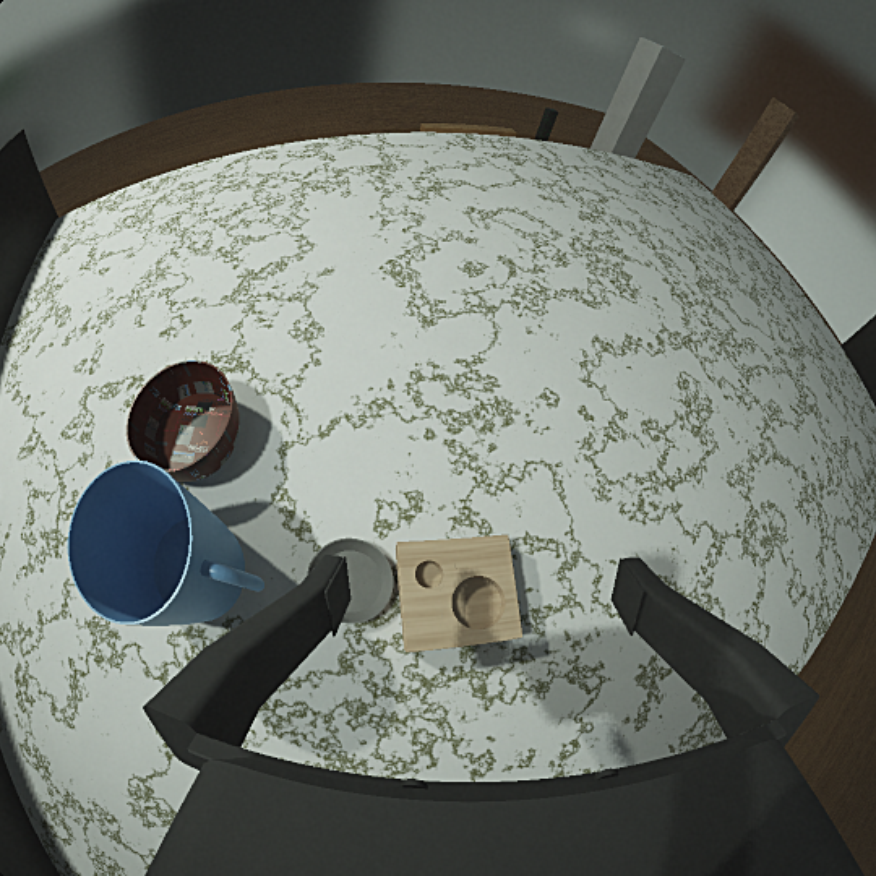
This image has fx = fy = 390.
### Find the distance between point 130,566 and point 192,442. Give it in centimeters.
12.7

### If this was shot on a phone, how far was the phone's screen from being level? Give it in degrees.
27

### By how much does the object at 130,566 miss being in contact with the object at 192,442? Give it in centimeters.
2.0

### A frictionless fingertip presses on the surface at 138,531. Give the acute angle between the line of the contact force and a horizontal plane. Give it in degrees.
3

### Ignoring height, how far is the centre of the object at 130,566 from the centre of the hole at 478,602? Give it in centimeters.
22.6

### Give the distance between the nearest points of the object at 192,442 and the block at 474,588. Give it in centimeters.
15.8

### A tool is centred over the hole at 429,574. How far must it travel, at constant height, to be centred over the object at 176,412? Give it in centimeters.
24.2

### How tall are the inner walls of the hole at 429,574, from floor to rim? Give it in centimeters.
1.2

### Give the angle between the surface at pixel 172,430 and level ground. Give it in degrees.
0

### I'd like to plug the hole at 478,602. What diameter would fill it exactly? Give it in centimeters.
4.1

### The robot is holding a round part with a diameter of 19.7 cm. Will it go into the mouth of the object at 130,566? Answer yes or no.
No.

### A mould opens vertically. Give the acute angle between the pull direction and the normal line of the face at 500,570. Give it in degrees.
1

